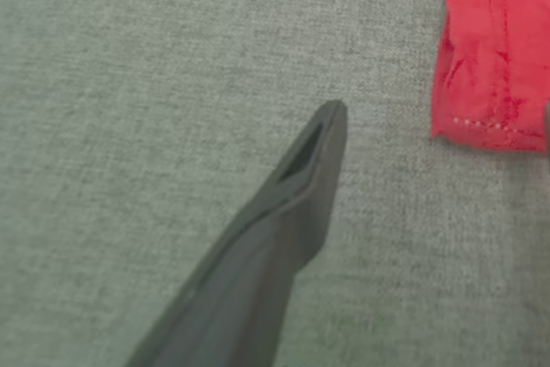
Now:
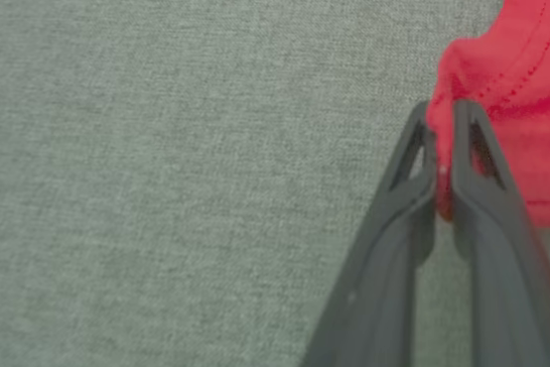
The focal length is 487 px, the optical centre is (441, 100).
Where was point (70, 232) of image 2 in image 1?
out of view
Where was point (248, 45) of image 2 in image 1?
out of view
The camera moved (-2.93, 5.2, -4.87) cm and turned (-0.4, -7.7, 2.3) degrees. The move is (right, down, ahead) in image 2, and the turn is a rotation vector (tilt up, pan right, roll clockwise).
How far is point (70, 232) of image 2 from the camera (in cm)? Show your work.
Match in image 1: out of view, so can't triangulate
Depth ~ 12.5 cm
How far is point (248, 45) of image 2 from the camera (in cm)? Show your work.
Match in image 1: out of view, so can't triangulate
Depth ~ 15.4 cm
